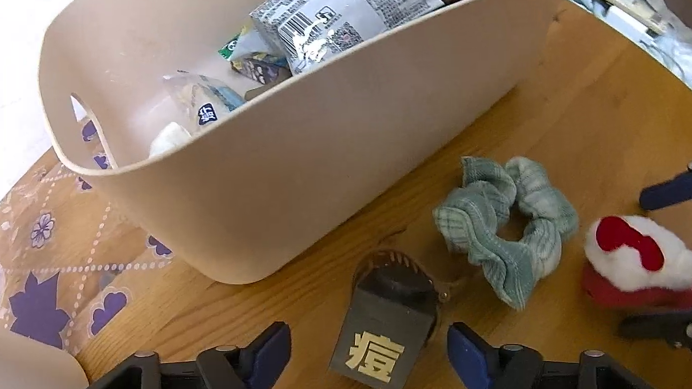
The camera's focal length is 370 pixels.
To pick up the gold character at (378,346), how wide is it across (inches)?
about 0.7in
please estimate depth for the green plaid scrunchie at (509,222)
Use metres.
about 0.203m
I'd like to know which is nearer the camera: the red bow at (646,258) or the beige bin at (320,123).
the beige bin
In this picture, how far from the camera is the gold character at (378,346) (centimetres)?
about 14.2cm
